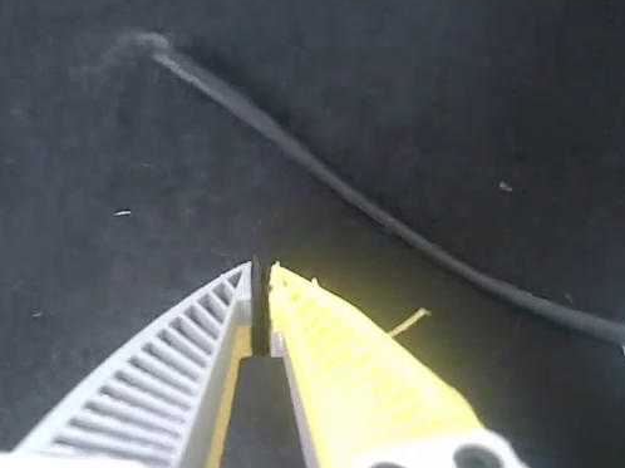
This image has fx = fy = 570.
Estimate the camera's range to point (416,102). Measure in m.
Looks like 0.138m.
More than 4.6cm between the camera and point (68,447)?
Yep.
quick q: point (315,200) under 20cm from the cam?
Yep.
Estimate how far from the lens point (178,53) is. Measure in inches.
Roughly 5.3in from the viewpoint.
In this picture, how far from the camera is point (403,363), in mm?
The depth is 95mm.
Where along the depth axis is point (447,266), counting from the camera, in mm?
The depth is 144mm.
